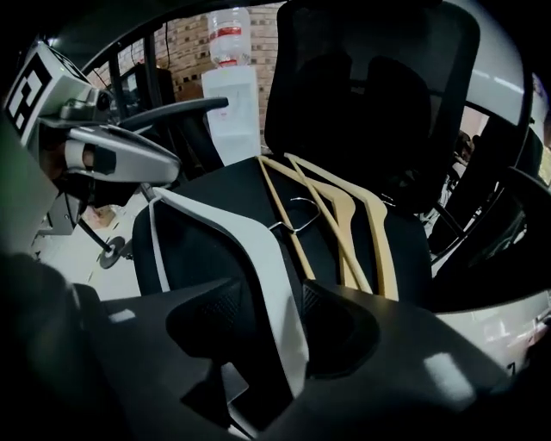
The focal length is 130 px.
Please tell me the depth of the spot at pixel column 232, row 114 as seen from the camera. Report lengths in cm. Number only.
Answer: 58
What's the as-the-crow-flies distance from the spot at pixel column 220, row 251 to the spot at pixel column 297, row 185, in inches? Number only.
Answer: 7
